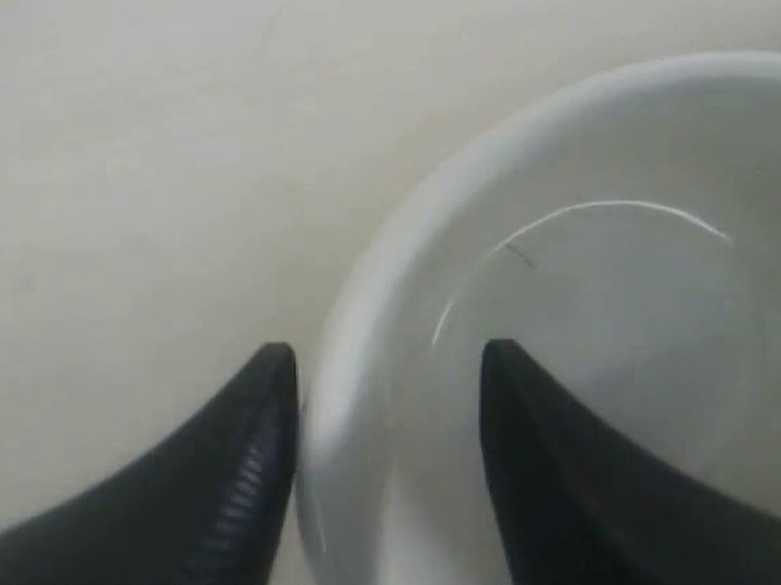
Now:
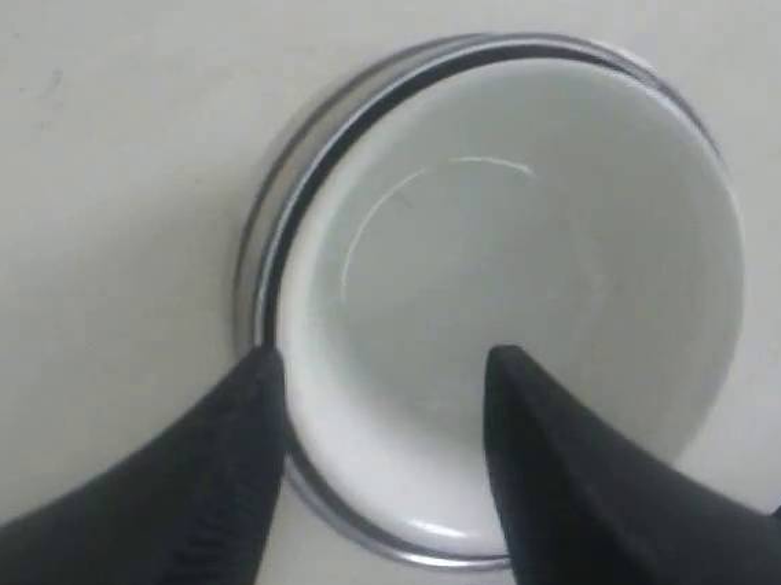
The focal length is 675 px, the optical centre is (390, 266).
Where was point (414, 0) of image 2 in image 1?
out of view
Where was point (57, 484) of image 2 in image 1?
[665, 323]
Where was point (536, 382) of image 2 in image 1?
on the gripper
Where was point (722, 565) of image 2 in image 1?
on the gripper
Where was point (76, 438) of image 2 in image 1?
[705, 271]
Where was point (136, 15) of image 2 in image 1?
out of view
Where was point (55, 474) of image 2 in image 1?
[667, 310]
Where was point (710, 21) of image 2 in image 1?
out of view
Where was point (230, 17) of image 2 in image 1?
out of view
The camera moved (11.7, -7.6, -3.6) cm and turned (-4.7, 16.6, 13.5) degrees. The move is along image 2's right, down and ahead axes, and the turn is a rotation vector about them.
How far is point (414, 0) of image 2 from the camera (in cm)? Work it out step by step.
In image 1: out of view, so can't triangulate
Depth ≈ 22.2 cm
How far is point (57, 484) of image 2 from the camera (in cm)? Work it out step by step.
In image 1: (665, 323)
Lens distortion: small
With the camera's turn undone = (665, 323) rotated by (4.7, -16.6, -13.5) degrees = (456, 227)
Disparity in x = 456 − 57 = 399 px
Pixels from centre = 456 − 390 = 66 px
Depth = (focal length × move right − pixels from centre × move ahead) ÷ disparity = (675 × 11.7 − 66 × (-3.6)) ÷ 399 = (7897.5 − (-237.6)) ÷ 399 = 8135.1 ÷ 399 = 20.4 cm
